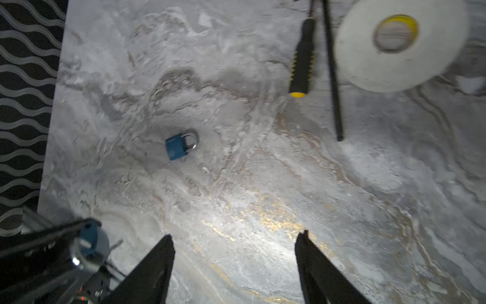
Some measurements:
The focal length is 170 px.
the blue padlock along-axis distance ahead of gripper (metres): 0.204
sideways alignment to the blue padlock (metres): 0.098 to the left
